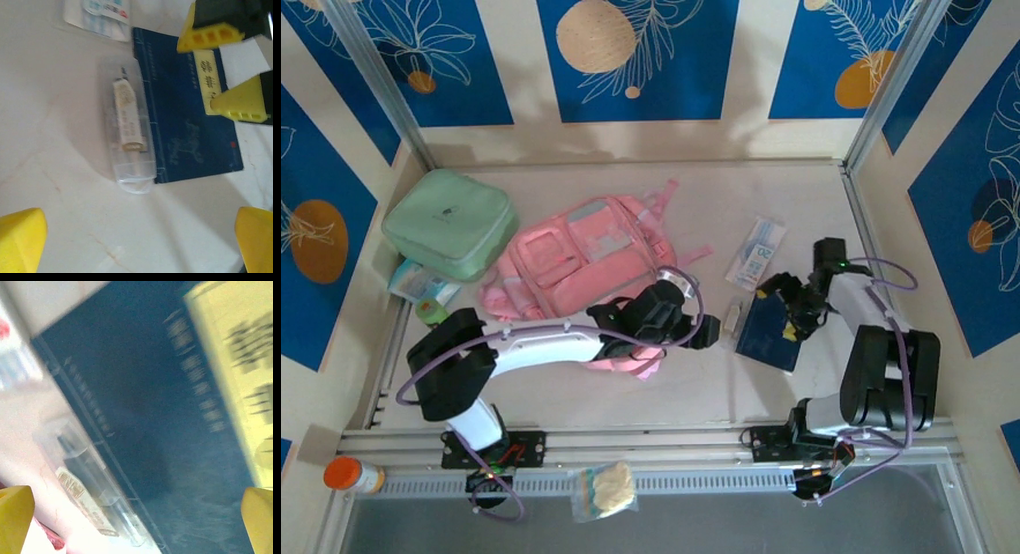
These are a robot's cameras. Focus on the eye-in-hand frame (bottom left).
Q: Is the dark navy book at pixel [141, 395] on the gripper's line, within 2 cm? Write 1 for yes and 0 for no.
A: 0
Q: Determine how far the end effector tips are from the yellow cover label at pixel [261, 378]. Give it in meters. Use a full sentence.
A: The Euclidean distance from the gripper fingertips to the yellow cover label at pixel [261, 378] is 0.066 m.
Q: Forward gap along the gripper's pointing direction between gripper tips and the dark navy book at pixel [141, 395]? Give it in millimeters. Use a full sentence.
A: For the fingertips to be even with the dark navy book at pixel [141, 395], the arm must advance 30 mm.
